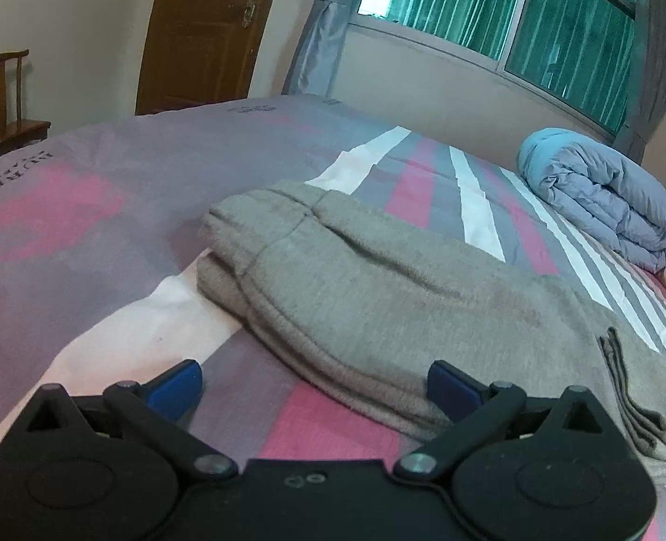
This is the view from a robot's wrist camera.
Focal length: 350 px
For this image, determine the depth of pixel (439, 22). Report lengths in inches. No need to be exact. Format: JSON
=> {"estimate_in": 53}
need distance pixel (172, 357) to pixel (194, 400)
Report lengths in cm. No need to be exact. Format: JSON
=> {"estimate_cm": 3}
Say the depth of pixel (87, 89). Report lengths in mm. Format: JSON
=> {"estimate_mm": 1293}
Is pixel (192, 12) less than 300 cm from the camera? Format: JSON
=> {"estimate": true}
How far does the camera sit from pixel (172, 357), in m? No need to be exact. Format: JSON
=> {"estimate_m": 0.14}
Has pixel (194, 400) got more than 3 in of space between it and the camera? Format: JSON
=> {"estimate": true}
